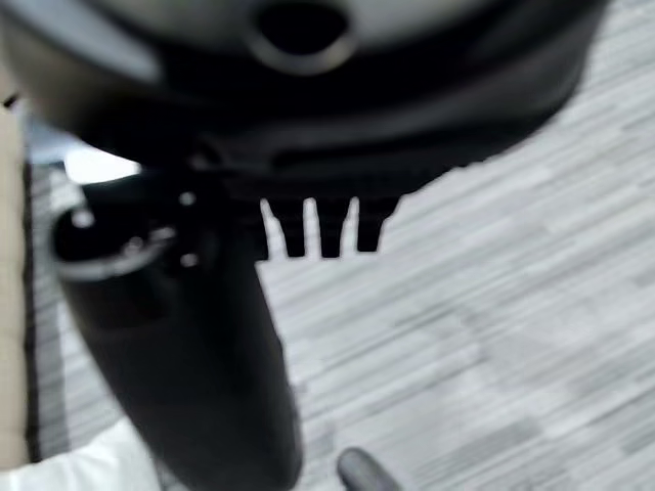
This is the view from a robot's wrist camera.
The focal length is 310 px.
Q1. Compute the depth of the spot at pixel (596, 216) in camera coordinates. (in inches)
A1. I'd estimate 29.9 inches.

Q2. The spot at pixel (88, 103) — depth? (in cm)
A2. Looks like 4.8 centimeters.

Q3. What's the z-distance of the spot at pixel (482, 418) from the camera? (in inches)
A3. I'd say 24.9 inches.

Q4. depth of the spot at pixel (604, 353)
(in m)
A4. 0.651 meters, roughly.

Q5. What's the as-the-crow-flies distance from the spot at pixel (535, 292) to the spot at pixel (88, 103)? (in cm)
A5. They're about 85.1 centimeters apart.

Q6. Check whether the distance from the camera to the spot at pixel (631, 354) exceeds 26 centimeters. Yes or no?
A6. Yes

